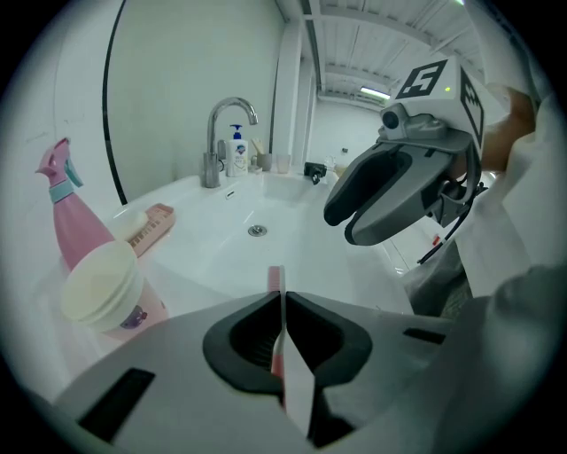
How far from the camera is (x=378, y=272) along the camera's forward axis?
0.533 feet

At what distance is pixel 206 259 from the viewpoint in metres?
0.31

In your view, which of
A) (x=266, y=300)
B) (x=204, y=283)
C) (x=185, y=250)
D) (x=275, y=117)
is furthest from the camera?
(x=275, y=117)

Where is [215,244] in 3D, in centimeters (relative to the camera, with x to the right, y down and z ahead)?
(-18.9, 4.7, 35.2)

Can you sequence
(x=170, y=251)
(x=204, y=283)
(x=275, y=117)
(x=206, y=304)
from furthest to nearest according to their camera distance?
(x=275, y=117) → (x=204, y=283) → (x=170, y=251) → (x=206, y=304)

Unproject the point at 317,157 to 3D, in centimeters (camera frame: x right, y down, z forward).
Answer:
(113.7, -232.8, 407.2)

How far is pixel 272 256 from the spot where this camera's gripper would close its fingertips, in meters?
0.27

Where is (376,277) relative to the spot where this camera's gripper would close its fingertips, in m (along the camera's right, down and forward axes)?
(0.123, 0.015, 0.049)

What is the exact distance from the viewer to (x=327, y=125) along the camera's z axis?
3.54 meters

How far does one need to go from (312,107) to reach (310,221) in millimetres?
3681

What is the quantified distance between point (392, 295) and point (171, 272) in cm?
29.5

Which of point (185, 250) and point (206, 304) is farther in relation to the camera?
point (185, 250)

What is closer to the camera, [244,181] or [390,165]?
[390,165]

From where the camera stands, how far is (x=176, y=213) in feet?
0.84

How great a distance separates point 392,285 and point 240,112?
1.08m

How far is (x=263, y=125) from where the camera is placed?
3.435 ft

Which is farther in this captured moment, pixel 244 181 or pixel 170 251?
pixel 244 181

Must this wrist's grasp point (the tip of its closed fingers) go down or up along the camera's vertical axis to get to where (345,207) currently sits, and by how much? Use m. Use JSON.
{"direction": "up", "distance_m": 0.074}

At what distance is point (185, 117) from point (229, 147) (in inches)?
9.32

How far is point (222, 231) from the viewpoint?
1.263 feet

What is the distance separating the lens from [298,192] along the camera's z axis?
25.57 inches

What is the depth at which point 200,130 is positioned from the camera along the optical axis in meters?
0.47

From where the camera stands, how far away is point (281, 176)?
25.70 inches

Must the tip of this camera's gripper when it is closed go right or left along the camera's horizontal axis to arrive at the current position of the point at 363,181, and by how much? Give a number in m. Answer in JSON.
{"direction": "right", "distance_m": 0.077}

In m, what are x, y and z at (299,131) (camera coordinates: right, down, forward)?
(0.318, -1.830, 2.229)

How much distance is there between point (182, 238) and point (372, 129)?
5425 millimetres

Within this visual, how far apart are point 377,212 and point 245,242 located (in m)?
0.38
